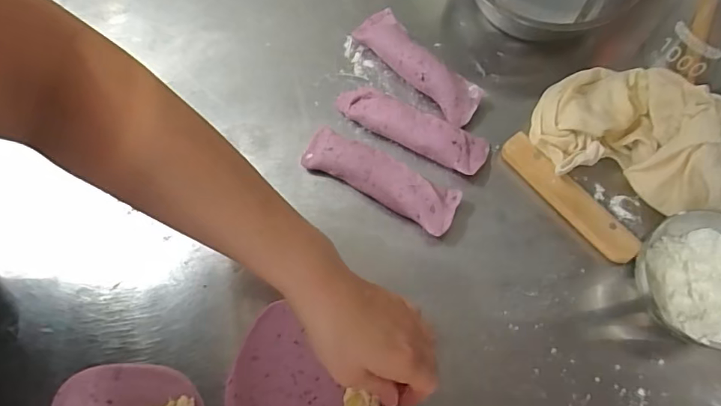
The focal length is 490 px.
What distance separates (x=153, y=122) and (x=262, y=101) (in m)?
0.241

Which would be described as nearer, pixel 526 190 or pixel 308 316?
pixel 308 316

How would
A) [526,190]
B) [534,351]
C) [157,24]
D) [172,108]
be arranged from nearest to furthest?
[172,108] → [534,351] → [526,190] → [157,24]

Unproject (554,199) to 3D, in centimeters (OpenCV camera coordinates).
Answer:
(17.8, -0.3, 44.6)

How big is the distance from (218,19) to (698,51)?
18.85 inches

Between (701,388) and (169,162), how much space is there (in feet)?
1.433

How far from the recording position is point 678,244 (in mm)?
409

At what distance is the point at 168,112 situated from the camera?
0.916 feet

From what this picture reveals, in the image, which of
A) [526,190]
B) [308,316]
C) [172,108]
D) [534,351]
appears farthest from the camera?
[526,190]

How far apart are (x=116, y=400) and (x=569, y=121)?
17.90 inches

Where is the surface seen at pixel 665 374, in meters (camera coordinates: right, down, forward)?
(0.249, 0.140, 0.397)

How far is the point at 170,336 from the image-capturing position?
1.371 ft

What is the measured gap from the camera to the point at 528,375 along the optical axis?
400 millimetres

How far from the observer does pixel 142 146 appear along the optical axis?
10.64 inches

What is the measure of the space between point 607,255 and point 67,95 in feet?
1.371

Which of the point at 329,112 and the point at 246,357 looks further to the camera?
the point at 329,112

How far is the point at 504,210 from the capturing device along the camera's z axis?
45.2cm

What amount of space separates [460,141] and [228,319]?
265 mm

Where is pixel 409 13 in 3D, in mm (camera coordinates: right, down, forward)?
(56, -215, 552)

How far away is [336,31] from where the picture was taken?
0.533 metres

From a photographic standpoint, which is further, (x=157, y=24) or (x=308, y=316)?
(x=157, y=24)

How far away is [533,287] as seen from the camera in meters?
0.427

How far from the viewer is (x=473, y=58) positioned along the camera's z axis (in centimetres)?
53.7
